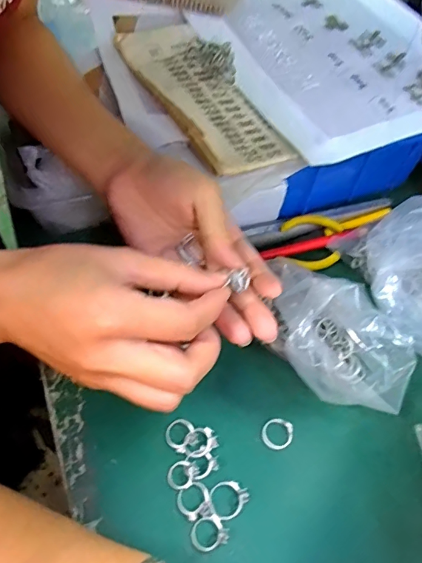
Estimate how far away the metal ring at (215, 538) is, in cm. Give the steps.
Endpoints: (193, 546), (226, 528)
Physical size ≈ 2.4 cm
Apparent size = √((226 − 193)² + (546 − 528)²) = 38 px
Focal length ≈ 450 px
Distance = focal length × physical size / apparent size = 450 × 2.4 / 38 = 28.4 cm
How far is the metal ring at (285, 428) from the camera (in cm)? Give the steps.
Endpoints: (260, 434), (293, 434)
Physical size ≈ 2.4 cm
Apparent size = 293 − 260 = 33 px
Distance = focal length × physical size / apparent size = 450 × 2.4 / 33 = 32.7 cm
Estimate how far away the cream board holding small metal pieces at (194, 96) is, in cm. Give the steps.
Endpoints: (137, 17), (260, 169)
Physical size ≈ 16.7 cm
Apparent size = √((260 − 137)² + (169 − 17)²) = 196 px
Distance = focal length × physical size / apparent size = 450 × 16.7 / 196 = 38.3 cm
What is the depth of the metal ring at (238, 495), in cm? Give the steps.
Endpoints: (226, 481), (226, 521)
Physical size ≈ 2.7 cm
Apparent size = 521 − 481 = 40 px
Distance = focal length × physical size / apparent size = 450 × 2.7 / 40 = 30.4 cm
